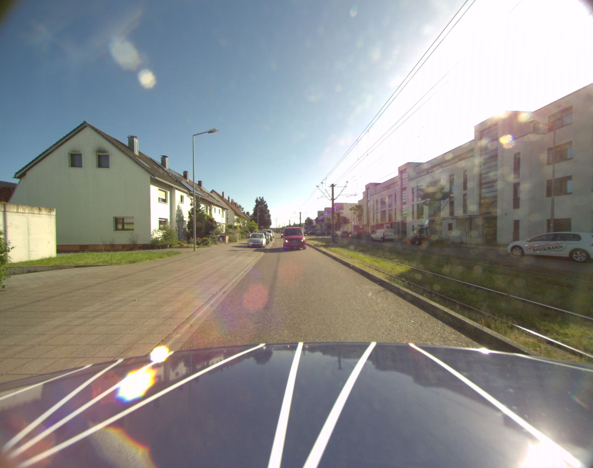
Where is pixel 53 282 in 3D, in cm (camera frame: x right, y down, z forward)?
(-752, 151, 685)

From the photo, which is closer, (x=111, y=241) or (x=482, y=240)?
(x=111, y=241)

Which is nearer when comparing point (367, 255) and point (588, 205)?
point (367, 255)

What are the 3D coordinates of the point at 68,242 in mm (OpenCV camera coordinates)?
(-19406, 723, 18866)

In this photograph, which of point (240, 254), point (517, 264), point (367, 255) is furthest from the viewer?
point (240, 254)

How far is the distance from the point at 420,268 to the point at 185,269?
971cm

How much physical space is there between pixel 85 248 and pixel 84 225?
1974mm

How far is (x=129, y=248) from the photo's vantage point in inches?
763

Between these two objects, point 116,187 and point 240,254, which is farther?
point 116,187

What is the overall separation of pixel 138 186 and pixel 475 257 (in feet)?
83.8

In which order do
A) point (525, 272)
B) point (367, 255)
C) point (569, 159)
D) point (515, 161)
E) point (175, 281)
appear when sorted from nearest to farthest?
1. point (175, 281)
2. point (525, 272)
3. point (367, 255)
4. point (569, 159)
5. point (515, 161)

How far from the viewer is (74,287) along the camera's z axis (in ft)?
20.5

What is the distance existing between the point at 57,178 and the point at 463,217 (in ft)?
123

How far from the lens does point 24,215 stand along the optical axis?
1048 centimetres

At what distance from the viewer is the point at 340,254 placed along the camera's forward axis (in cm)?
1251

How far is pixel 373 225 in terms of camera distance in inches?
2043

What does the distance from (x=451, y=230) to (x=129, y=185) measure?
1253 inches

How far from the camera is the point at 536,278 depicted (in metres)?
6.45

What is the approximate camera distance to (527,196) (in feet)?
61.2

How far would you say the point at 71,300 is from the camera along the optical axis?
509 centimetres

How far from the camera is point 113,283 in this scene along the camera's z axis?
6803 mm

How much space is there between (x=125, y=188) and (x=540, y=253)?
2949 centimetres

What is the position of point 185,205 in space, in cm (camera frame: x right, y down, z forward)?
(-1273, -333, 2529)
